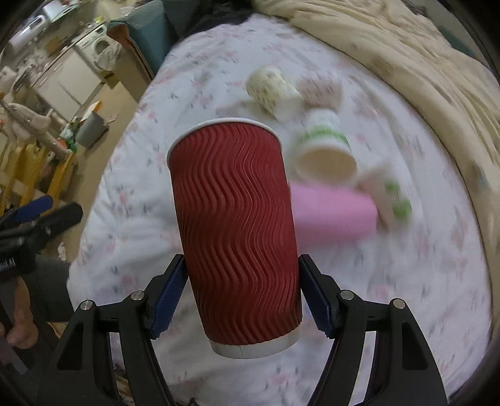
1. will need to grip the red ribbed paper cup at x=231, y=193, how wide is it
Around 6.3 centimetres.
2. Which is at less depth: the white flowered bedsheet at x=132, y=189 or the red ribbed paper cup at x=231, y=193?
The red ribbed paper cup.
